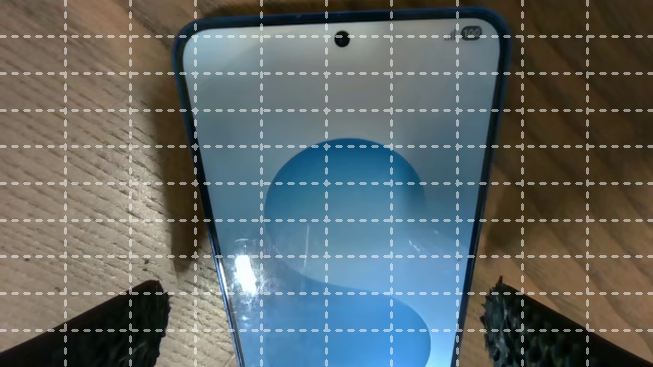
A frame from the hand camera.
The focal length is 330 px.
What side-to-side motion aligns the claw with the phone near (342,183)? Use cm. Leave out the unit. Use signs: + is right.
0.4
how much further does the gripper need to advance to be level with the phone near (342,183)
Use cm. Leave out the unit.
0.9
